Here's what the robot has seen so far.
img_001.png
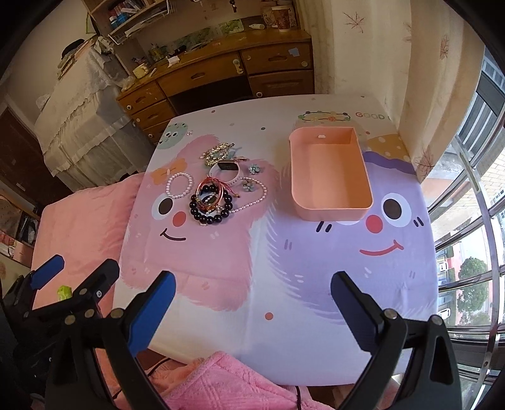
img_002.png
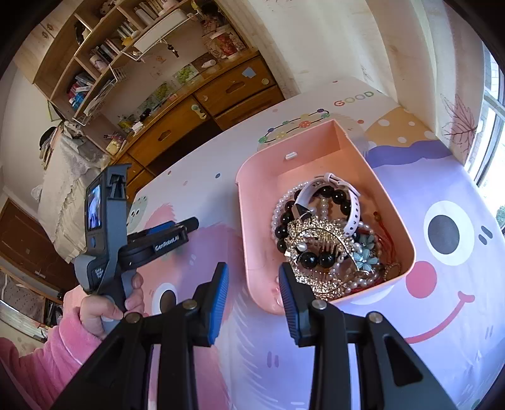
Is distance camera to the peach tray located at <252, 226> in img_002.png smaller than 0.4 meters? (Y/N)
Y
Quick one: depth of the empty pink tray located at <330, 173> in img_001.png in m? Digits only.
0.333
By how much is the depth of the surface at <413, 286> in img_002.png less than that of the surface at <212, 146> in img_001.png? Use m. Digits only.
0.326
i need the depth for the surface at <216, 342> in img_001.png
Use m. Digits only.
0.263
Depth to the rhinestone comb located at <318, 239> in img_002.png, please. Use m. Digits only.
0.147
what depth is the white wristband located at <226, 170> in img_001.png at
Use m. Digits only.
0.397
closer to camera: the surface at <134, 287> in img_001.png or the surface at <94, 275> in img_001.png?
surface at <94, 275> in img_001.png
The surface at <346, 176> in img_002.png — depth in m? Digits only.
0.197
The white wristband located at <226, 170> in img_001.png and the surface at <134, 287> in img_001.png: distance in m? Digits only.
0.323
